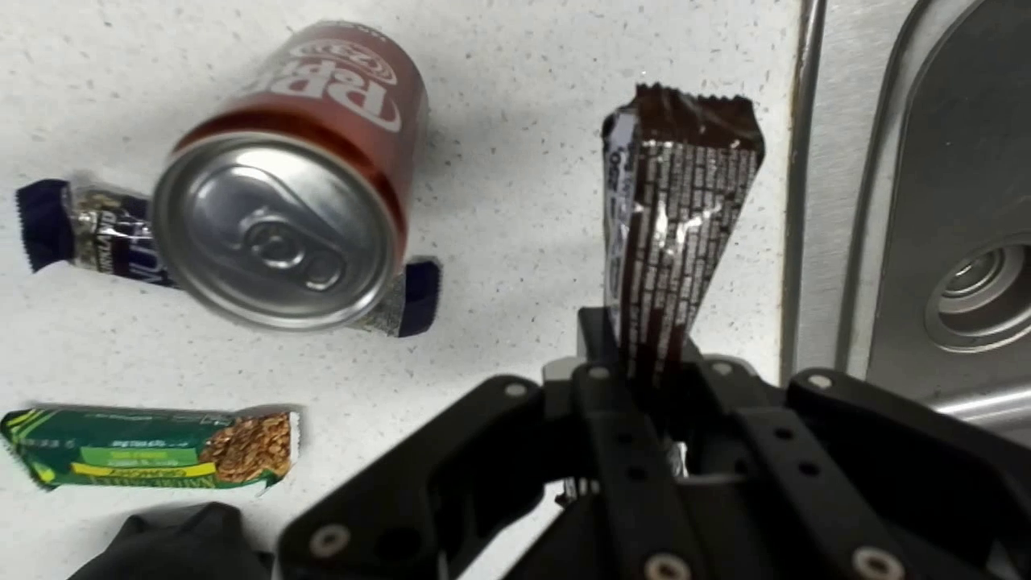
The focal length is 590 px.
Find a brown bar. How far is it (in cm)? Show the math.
Location: (685, 201)
Opposite edges: (683, 92), (683, 344)
Apparent size = 344 - 92 = 252 px
True size ~ 5.5 cm
Distance from the camera = focal length * true size / apparent size = 590 * 5.5 / 252 = 12.9 cm
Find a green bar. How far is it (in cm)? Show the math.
Location: (146, 447)
Opposite edges: (152, 409), (152, 487)
Apparent size = 487 - 409 = 78 px
True size ~ 4.1 cm
Distance from the camera = focal length * true size / apparent size = 590 * 4.1 / 78 = 31.0 cm
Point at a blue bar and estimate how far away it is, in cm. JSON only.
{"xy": [113, 234], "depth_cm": 22.5}
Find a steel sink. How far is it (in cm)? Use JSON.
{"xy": [830, 201], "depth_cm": 25.7}
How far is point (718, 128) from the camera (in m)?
0.12
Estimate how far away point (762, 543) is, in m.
0.08
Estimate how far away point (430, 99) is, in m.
0.22
